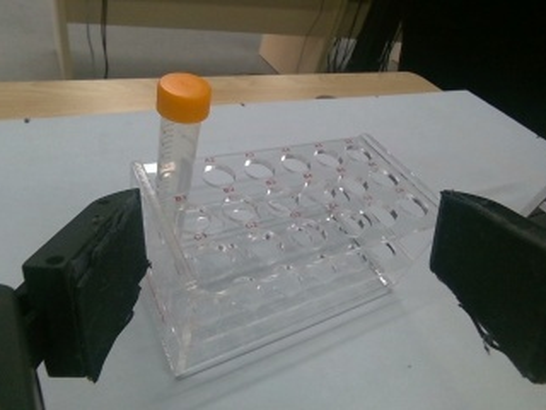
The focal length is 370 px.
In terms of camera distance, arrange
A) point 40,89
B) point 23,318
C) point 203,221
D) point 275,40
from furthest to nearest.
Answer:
point 275,40, point 40,89, point 203,221, point 23,318

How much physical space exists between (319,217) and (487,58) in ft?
4.13

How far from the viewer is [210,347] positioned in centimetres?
19.3

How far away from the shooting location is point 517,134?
1.688ft

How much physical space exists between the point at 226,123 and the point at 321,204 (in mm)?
194

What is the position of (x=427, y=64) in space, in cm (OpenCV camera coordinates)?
(55.7, -51.0, 137.3)

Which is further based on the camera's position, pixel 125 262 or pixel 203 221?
pixel 203 221

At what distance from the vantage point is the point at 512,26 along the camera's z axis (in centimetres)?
109.3

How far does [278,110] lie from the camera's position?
1.309 feet

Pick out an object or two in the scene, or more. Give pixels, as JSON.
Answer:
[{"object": "clear plastic rack", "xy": [290, 231]}]

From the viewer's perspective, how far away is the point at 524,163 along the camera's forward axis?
45.2cm

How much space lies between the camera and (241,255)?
0.509ft

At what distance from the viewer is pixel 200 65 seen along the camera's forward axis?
203.3cm

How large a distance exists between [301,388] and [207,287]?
3.57 inches

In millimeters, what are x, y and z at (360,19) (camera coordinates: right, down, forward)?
(409, -868, 1757)

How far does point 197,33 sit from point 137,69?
71.6 centimetres

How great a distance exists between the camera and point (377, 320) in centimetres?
23.4

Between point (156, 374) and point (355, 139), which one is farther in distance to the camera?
point (355, 139)
